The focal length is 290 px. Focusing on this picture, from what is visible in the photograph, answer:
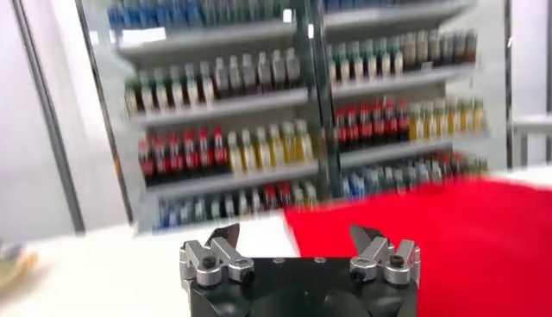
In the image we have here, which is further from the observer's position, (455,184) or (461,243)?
(455,184)

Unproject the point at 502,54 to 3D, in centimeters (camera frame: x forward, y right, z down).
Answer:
(142.7, 114.5, -54.9)

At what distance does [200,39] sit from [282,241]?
939 millimetres

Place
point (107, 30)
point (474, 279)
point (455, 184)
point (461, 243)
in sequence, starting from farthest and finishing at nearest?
point (107, 30)
point (455, 184)
point (461, 243)
point (474, 279)

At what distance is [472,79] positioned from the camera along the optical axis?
154.3cm

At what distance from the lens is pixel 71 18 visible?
1.772 metres

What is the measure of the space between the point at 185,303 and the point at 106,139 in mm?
2000

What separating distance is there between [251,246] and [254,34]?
96.6 cm

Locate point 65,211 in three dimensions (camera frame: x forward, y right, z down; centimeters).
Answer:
(202.1, -151.4, 34.7)

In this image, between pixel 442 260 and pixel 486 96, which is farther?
pixel 486 96

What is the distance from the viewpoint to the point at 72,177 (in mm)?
1977

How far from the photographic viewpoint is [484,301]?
0.840ft

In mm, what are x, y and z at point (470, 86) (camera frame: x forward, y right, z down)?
(1545, 1064, -419)

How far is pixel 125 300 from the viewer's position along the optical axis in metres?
0.316

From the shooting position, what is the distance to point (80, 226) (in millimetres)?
2046

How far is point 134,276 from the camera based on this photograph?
0.353 m

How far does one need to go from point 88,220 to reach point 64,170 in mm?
392

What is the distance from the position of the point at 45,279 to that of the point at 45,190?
205.9 centimetres

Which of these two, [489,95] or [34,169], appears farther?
[34,169]

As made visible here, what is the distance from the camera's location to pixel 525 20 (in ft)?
6.842

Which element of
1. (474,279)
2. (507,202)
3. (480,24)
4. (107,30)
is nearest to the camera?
(474,279)

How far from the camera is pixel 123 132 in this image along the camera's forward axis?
4.361 feet

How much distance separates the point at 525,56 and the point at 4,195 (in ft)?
12.858
